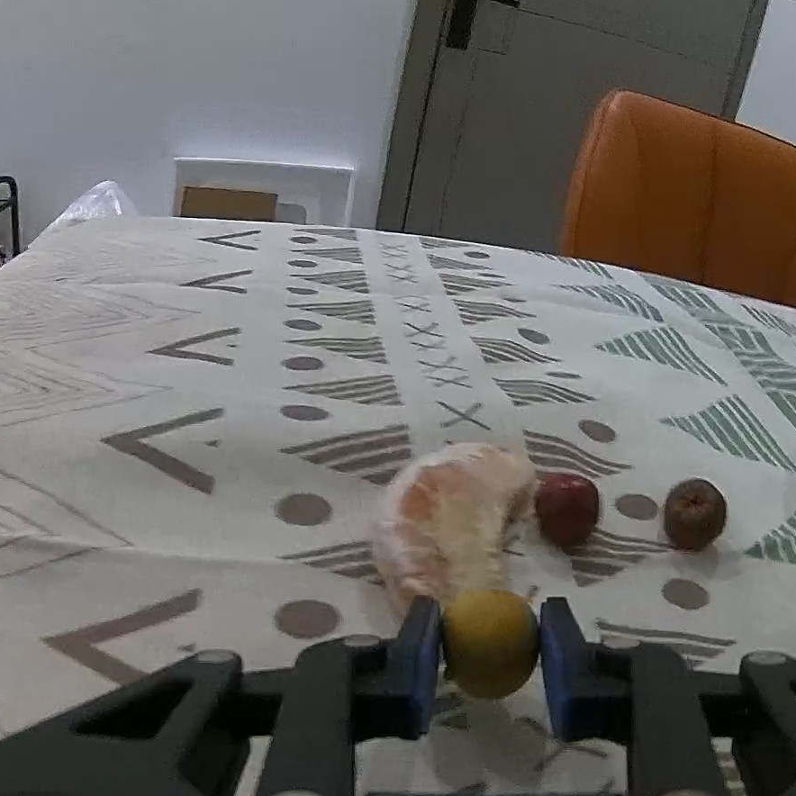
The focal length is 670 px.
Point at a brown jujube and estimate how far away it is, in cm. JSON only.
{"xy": [694, 513], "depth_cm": 23.6}
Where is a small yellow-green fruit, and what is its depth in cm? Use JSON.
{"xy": [492, 642], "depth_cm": 12.9}
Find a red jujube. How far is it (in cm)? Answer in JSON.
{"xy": [565, 509], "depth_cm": 22.3}
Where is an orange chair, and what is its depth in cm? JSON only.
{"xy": [717, 214], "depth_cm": 80.8}
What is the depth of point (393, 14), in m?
1.34
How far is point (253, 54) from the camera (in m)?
1.33
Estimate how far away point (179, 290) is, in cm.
33.6
